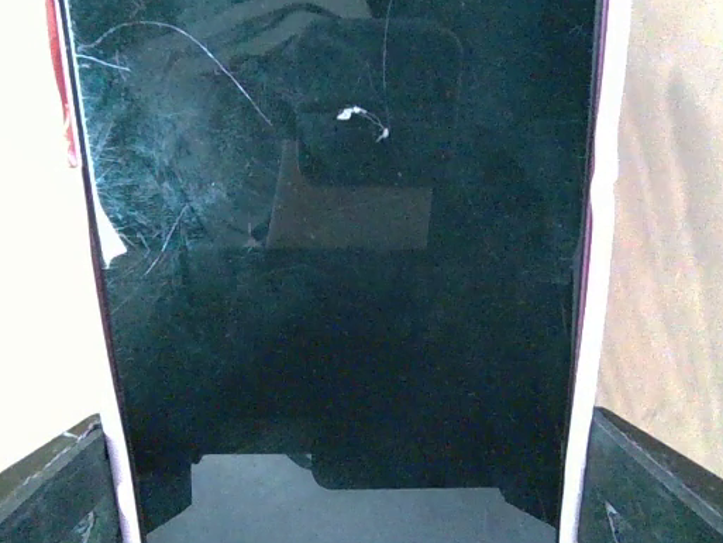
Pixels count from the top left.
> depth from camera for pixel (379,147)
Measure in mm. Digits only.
73
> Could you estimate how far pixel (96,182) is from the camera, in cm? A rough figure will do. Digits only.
7
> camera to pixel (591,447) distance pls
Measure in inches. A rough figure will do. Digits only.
4
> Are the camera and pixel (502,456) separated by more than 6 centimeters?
yes
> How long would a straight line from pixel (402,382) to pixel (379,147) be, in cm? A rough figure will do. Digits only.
3
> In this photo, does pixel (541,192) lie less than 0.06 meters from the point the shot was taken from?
no
